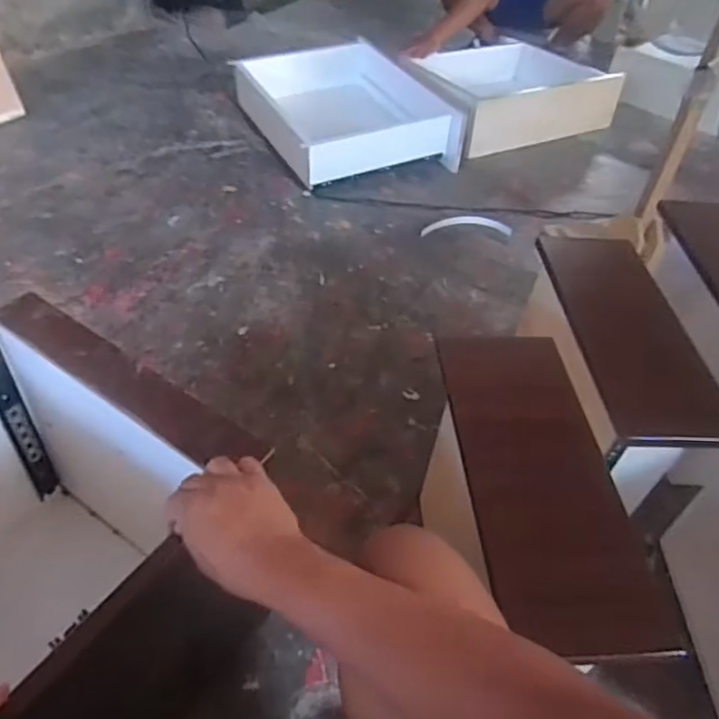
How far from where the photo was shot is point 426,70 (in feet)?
7.505

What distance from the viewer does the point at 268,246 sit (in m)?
1.642

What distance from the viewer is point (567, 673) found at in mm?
385

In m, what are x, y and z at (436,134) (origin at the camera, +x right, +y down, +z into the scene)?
(0.245, -0.715, 1.931)

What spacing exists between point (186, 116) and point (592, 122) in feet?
4.959

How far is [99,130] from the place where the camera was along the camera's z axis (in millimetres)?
2097

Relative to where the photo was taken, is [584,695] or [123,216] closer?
[584,695]

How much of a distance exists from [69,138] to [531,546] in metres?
2.032

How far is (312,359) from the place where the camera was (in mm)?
1361

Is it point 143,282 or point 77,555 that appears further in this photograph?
point 143,282

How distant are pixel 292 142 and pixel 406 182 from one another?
0.400 m

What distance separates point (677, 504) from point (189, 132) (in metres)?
1.856

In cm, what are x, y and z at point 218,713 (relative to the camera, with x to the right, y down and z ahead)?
(-19.5, 48.6, 87.5)

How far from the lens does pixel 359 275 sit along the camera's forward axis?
161.0 centimetres

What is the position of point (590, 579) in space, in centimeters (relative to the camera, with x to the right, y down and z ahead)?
(24.2, 23.0, 65.8)

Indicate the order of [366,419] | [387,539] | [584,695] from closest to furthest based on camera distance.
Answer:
[584,695] < [387,539] < [366,419]

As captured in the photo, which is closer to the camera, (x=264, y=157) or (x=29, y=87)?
(x=264, y=157)

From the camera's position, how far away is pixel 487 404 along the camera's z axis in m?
0.752

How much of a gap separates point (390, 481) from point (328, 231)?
2.663 feet

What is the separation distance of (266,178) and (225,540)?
5.137 ft

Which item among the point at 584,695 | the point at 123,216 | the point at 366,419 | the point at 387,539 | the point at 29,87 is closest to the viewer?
the point at 584,695

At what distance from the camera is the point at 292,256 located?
63.90 inches

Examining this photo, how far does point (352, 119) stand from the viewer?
2.044 meters
